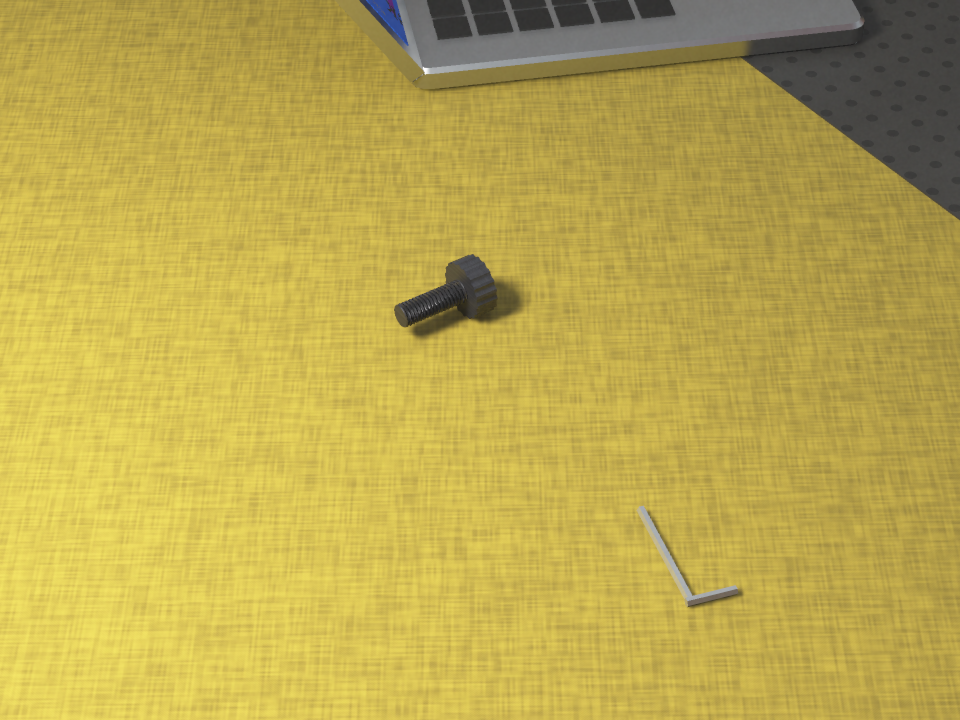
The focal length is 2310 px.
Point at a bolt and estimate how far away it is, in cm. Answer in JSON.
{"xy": [457, 292], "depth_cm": 90.8}
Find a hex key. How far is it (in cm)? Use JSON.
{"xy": [676, 571], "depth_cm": 80.6}
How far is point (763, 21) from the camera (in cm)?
106.0
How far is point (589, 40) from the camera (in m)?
1.049
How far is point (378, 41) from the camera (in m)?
1.018
